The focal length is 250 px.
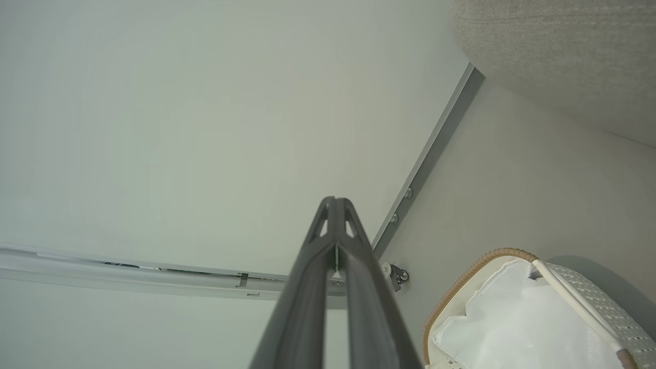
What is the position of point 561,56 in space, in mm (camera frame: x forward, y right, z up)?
(184, 180, 98)

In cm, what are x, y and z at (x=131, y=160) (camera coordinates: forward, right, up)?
(58.7, -46.9, 5.6)

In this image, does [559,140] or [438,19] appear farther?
[438,19]

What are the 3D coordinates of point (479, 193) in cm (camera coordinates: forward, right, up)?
(58.6, 35.9, -2.4)

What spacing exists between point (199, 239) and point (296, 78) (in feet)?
1.803

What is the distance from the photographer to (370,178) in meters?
0.731

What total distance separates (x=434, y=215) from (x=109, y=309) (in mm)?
884

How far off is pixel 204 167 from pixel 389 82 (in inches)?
19.87

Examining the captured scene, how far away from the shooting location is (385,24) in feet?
1.723

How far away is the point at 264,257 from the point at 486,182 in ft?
2.244

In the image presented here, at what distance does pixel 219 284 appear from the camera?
0.790 m

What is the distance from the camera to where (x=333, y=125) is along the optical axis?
2.069 feet

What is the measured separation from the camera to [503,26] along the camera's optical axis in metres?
0.223

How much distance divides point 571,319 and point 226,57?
2.397ft

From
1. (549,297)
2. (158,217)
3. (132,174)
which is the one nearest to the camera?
(549,297)

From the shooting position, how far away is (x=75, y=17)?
0.427 metres

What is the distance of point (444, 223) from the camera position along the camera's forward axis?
2.217 ft

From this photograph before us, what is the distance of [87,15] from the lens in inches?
16.90

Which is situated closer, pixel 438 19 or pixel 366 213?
pixel 438 19

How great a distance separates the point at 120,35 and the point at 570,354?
0.898 meters

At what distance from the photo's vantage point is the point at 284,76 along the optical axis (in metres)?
0.555

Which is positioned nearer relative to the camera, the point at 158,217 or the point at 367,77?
the point at 367,77

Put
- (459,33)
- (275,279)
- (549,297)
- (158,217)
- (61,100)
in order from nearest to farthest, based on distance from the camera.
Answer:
(459,33) → (549,297) → (61,100) → (158,217) → (275,279)
